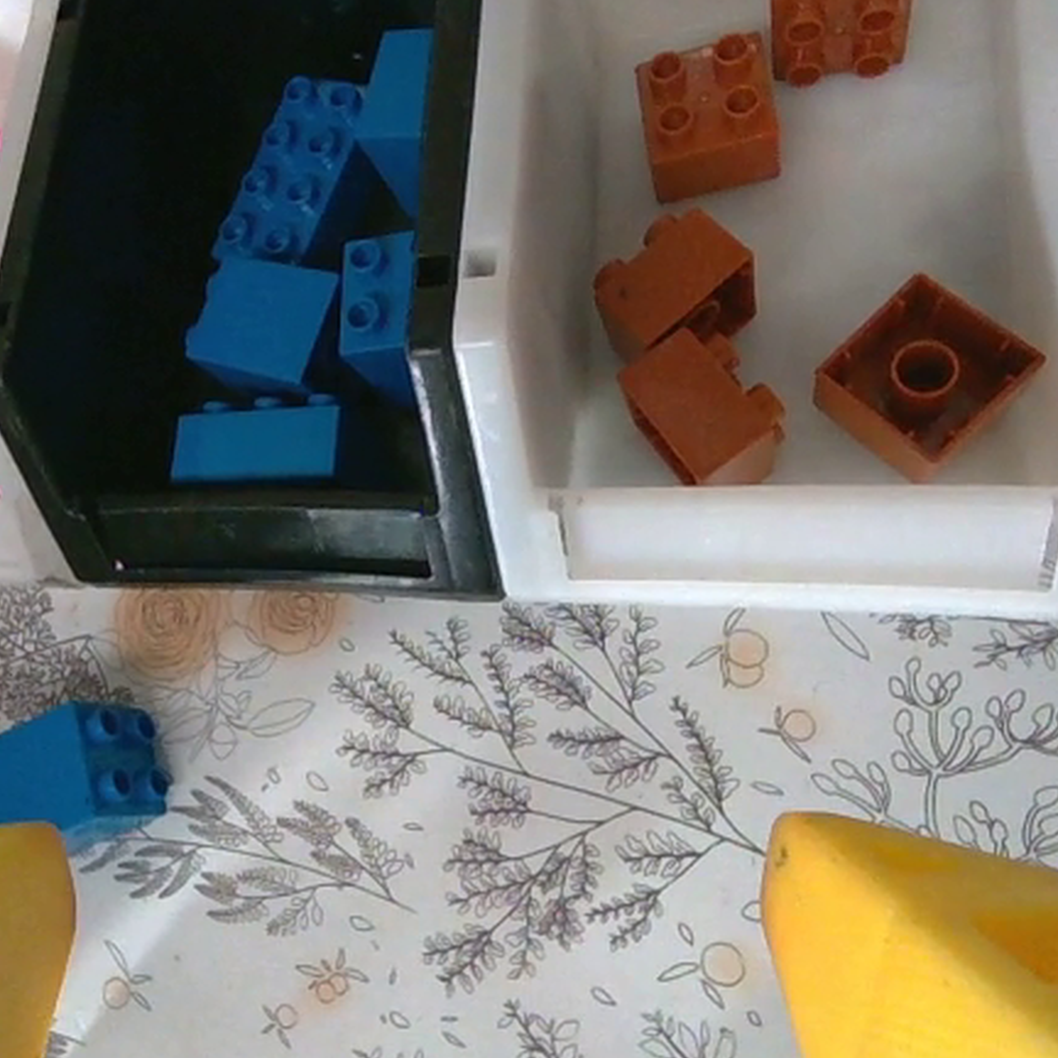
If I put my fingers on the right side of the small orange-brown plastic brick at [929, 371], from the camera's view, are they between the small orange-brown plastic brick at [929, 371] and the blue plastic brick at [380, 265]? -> no
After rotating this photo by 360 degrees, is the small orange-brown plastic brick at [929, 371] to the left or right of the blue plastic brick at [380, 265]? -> right
